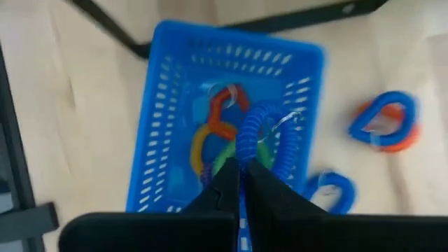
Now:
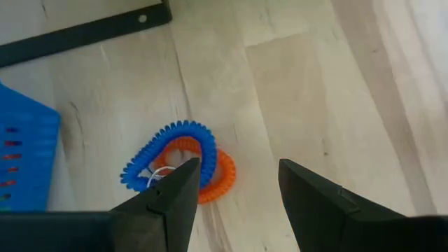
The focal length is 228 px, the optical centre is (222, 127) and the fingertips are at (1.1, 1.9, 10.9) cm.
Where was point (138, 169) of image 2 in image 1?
[363, 124]
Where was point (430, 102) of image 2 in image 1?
out of view
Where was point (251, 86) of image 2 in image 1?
[429, 68]
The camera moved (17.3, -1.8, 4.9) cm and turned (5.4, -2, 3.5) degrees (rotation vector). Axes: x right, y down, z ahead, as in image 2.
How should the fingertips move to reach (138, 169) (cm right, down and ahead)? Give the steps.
Same point in image 1: (363, 124)
Lens distortion: small
Corrected for the turn = (363, 124) rotated by (-5.4, 2, -3.5) degrees = (375, 137)
Disparity in x = 375 - 138 = 237 px
Pixels from centre = 375 - 222 = 153 px
Depth = (focal length × move right - pixels from centre × move ahead) / disparity = (228 × 17.3 - 153 × 4.9) / 237 = (3944.4 - 749.7) / 237 = 3194.7 / 237 = 13.5 cm
Right of the camera = (x - centre x) × depth / focal length = (138 - 222) × 13.5 / 228 = -5.0 cm
Down from the camera = (y - centre y) × depth / focal length = (169 - 127) × 13.5 / 228 = 2.5 cm
From the fingertips = (right, down, depth) - fingertips = (-5.0, 2.5, 13.5) - (1.1, 1.9, 10.9) = (-6.1, 0.6, 2.6) cm
Is that point where the fingertips would close? no
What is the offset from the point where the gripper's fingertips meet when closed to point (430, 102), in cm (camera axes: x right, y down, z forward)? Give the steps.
Same point in image 1: out of view, so can't triangulate
Estimated depth ≈ 15.0 cm
Right of the camera ≈ 13.9 cm
Down from the camera ≈ -1.7 cm
From the fingertips = (right, down, depth) - fingertips = (13.9, -1.7, 15.0) - (1.1, 1.9, 10.9) = (12.8, -3.6, 4.1) cm
Is that point where the fingertips would close? no
